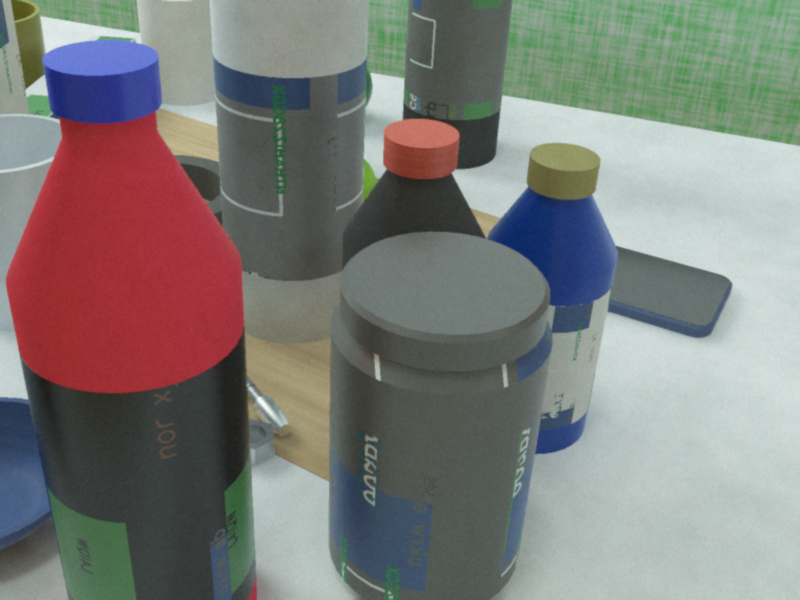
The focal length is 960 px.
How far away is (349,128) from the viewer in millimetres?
473

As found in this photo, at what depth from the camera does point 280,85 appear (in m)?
0.445

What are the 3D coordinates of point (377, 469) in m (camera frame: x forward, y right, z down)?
(0.333, -0.008, 0.059)

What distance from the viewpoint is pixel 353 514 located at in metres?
0.353

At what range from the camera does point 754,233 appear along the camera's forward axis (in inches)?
26.10

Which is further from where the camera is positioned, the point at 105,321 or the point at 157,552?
the point at 157,552

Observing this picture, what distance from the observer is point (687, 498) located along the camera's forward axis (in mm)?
435

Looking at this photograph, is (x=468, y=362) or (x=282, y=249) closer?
(x=468, y=362)

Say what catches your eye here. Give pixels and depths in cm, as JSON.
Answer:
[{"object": "bottle", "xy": [133, 347], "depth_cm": 26.7}, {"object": "jar", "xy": [434, 415], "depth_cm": 31.3}]

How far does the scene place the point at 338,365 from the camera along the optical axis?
33.0 centimetres

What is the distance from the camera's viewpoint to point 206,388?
28.9cm

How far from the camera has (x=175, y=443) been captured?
290 millimetres

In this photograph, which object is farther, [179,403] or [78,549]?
[78,549]

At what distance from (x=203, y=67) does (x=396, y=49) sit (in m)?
0.276

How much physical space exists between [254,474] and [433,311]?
16.3cm

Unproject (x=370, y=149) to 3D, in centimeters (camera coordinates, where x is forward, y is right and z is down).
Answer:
(75.5, -2.3, -11.9)

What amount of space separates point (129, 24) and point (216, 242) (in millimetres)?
929

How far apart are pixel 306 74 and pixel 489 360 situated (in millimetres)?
198
